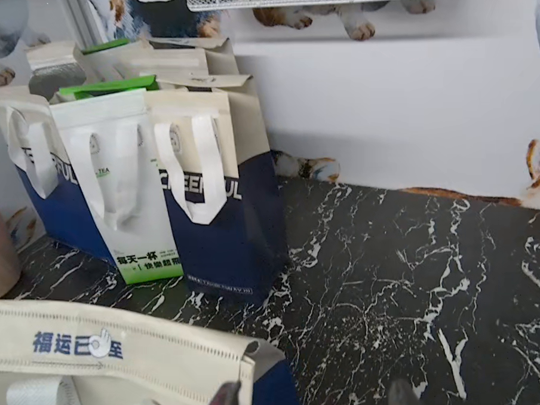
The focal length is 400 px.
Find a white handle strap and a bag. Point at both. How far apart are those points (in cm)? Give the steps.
White handle strap: at (43, 398), depth ~ 21.7 cm
Bag: at (103, 124), depth ~ 49.9 cm
Offset across the image ~ 20.7 cm
Depth offset = 49.9 - 21.7 = 28.2 cm
Total distance = sqrt(offset across the image**2 + depth offset**2) = sqrt(20.7**2 + 28.2**2) = 35.0 cm
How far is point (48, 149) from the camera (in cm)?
57.0
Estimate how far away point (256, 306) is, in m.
0.547
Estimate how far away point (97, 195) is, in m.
0.519
